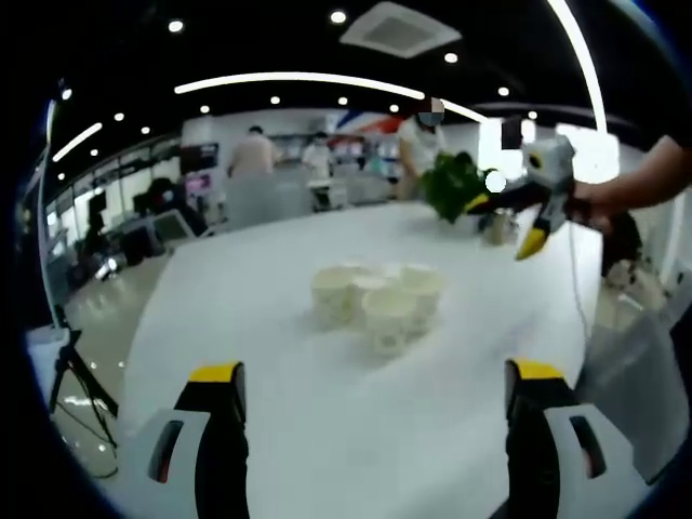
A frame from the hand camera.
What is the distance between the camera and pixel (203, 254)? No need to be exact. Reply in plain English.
The camera is 70 cm from pixel (203, 254).

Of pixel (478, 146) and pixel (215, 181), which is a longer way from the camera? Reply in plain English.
That's pixel (478, 146).

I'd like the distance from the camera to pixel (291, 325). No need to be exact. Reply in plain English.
38 cm or so.

